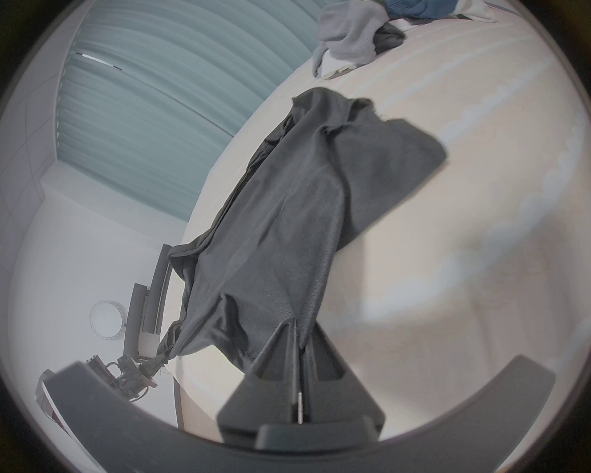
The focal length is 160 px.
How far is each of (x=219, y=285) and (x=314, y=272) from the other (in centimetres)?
15.6

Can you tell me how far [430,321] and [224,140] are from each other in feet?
5.82

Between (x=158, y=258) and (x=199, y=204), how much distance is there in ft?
6.12

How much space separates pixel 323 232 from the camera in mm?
103

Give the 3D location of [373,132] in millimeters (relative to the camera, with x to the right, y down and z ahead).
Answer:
(66, -88, 111)

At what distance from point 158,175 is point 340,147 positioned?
2.26 meters

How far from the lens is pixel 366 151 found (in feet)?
0.35

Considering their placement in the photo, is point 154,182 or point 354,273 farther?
point 154,182

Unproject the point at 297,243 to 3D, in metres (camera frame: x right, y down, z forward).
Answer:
(0.002, 0.005, 0.116)

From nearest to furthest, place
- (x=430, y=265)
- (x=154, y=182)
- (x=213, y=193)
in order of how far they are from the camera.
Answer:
(x=430, y=265) < (x=213, y=193) < (x=154, y=182)

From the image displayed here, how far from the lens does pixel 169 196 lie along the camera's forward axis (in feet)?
5.75

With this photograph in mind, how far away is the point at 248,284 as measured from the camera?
148 mm

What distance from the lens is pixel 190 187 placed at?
172.4 cm

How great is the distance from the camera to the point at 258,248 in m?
0.16

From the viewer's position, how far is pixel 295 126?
185mm

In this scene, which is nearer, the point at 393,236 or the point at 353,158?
the point at 393,236

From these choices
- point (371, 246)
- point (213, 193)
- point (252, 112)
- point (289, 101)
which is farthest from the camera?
point (252, 112)

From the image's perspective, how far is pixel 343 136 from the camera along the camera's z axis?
0.420ft

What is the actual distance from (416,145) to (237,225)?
0.758 ft

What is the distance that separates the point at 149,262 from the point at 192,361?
2.48 meters

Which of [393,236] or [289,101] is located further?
[289,101]

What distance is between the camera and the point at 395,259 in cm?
7.7

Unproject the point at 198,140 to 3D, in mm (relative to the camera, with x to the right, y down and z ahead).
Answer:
(-949, -945, 1275)
